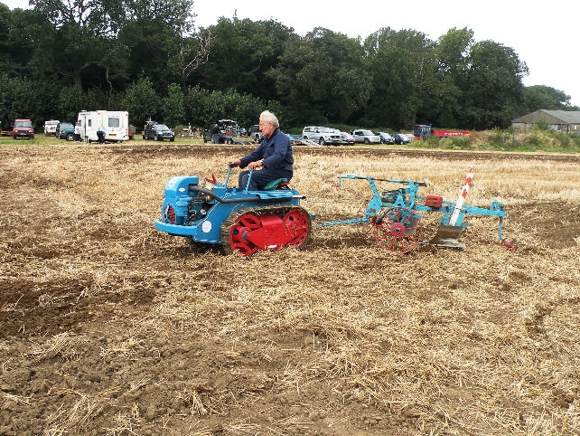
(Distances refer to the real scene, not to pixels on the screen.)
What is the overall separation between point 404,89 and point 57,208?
67123 millimetres

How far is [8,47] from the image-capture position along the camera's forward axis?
64639 millimetres

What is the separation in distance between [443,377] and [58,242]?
6421 millimetres

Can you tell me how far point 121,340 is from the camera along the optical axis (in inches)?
199

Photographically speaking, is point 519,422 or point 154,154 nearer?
point 519,422

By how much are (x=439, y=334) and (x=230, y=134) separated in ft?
133

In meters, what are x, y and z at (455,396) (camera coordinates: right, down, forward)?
(1.19, 1.28, 4.20)

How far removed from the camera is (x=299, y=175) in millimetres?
18736

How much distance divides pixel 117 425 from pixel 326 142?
43417 millimetres

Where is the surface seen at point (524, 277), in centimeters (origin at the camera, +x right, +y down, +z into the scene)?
(297, 75, 747)

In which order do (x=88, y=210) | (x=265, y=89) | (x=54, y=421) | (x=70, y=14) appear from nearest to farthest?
1. (x=54, y=421)
2. (x=88, y=210)
3. (x=70, y=14)
4. (x=265, y=89)

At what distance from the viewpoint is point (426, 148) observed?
44.9 m

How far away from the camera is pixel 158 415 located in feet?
12.8

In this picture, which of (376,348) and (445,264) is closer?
(376,348)

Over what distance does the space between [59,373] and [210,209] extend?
383 cm

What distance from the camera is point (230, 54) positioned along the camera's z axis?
2805 inches

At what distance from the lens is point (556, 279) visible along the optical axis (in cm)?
737

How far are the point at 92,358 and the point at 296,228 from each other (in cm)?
440

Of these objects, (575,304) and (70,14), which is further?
(70,14)

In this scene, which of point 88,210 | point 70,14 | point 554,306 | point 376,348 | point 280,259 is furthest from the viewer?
point 70,14

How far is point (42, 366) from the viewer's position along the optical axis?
456 cm

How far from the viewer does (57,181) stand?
16636 mm

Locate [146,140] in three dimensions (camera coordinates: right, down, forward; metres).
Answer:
(-10.31, -5.55, 42.93)
